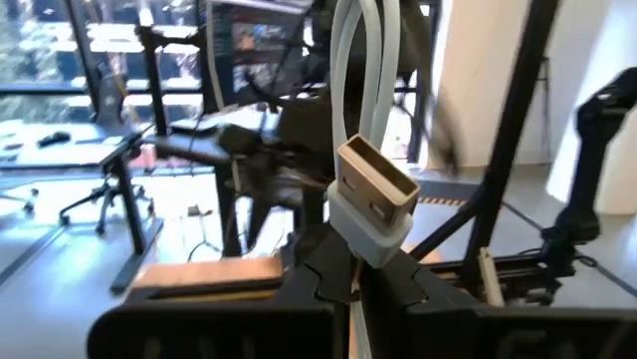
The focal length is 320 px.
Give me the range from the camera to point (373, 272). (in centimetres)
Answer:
7.6
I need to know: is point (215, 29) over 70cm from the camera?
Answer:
Yes.
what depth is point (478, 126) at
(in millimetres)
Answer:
3265
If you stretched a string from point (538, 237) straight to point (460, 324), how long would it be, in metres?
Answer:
2.904
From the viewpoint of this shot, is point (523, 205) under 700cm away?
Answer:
Yes.
